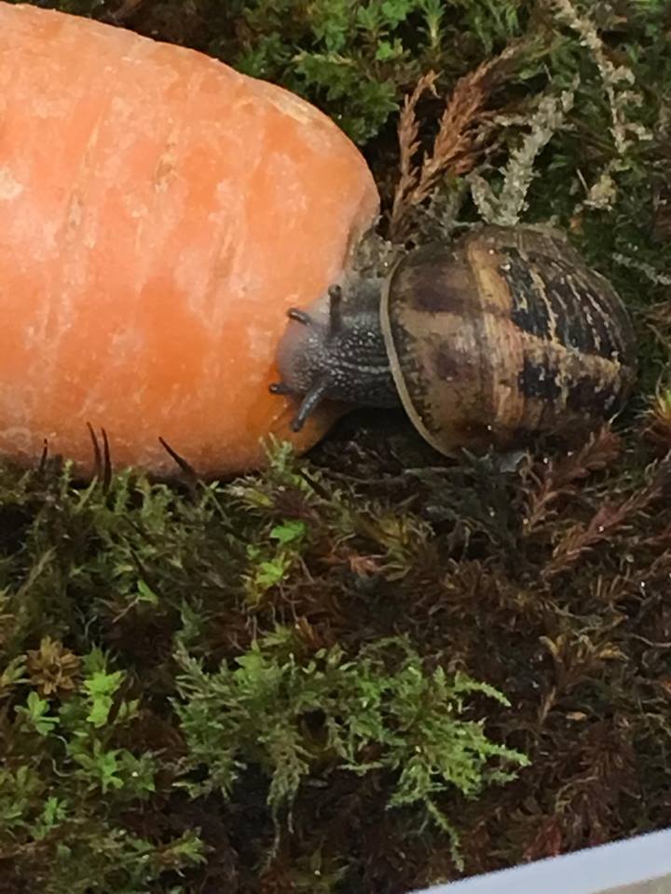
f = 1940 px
Prompt: Measure the width of the snail shell from the image. Reply in plain English.
Response: Width-wise, the snail shell comes in at 0.028 meters.

